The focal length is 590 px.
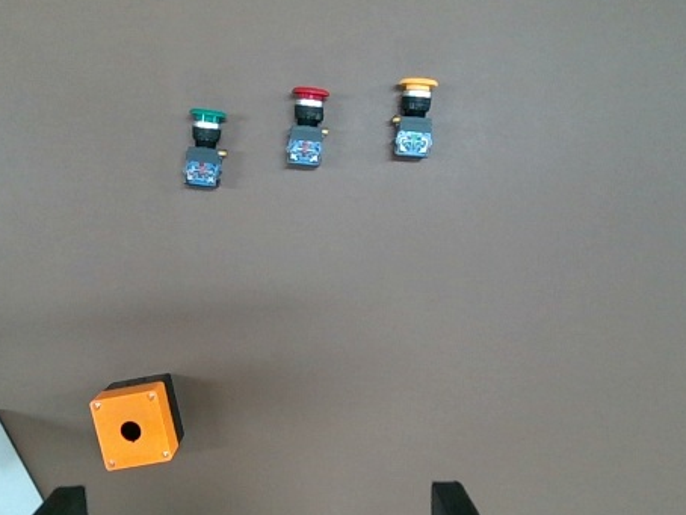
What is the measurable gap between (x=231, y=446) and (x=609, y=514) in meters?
0.443

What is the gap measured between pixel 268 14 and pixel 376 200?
0.731 ft

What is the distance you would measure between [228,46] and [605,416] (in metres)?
0.578

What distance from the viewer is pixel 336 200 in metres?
0.632

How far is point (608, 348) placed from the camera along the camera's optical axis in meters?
0.663

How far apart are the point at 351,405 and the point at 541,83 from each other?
40.0 centimetres

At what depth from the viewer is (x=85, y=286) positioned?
0.627 meters

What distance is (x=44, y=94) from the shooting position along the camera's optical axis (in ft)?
1.984

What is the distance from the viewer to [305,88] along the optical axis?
0.594 metres

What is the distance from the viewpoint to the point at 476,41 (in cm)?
62.2

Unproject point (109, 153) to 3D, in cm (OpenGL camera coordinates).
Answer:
(-25.1, 11.2, -61.4)

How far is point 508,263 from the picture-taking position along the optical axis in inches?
25.49

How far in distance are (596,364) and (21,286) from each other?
0.645 metres

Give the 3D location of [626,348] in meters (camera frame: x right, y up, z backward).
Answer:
(0.311, -0.101, -0.664)

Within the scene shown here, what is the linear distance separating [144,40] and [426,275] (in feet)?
1.278

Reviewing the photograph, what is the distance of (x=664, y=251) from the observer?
0.654 m

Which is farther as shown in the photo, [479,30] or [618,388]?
[618,388]

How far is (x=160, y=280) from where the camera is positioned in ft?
2.071

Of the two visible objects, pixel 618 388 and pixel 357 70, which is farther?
pixel 618 388

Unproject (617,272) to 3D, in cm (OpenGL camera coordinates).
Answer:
(29.5, -1.7, -65.4)
